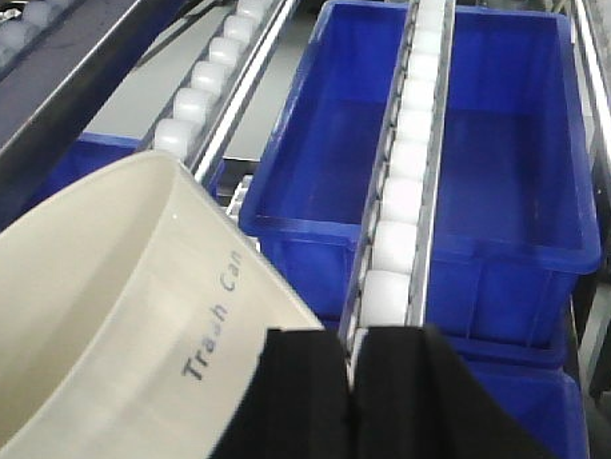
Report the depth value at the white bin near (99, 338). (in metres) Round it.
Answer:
~0.17 m
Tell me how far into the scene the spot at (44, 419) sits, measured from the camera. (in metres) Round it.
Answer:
~0.15 m
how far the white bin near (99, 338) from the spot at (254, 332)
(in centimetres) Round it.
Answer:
~5 cm
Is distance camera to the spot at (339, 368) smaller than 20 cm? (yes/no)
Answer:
yes
